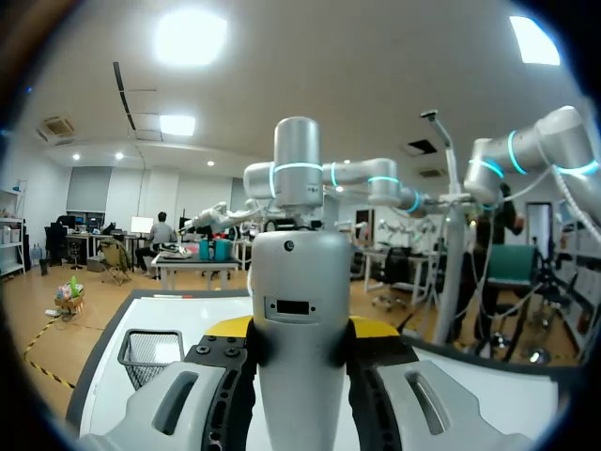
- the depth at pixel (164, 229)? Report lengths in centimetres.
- Somewhere near 317.5 cm.
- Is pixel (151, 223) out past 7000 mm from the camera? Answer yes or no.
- No
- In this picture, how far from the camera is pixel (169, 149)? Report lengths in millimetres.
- Close to 3034 mm.
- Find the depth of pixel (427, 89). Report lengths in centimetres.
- 141.8 cm, roughly.
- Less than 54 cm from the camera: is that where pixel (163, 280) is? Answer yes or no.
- No
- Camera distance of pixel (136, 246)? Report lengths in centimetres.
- Close to 330.5 cm.
